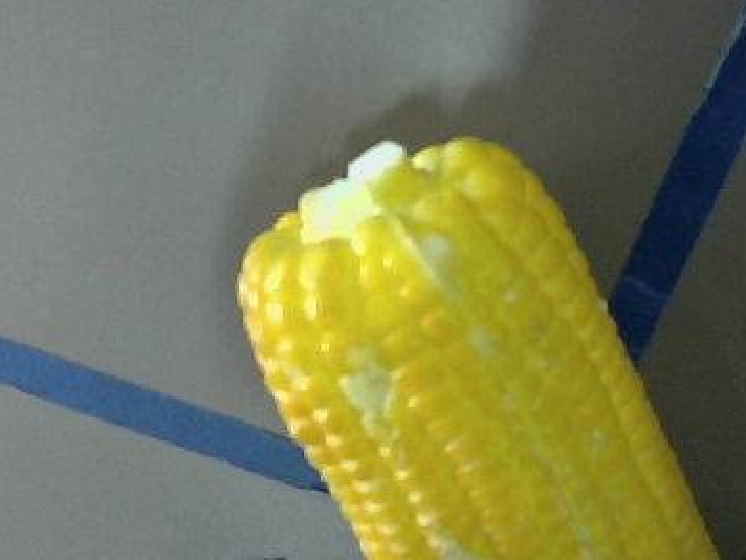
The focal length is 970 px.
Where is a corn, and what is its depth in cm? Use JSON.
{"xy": [499, 456], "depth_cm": 13.3}
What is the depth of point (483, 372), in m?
0.130
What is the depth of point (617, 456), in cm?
14.2
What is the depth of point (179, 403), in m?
0.188
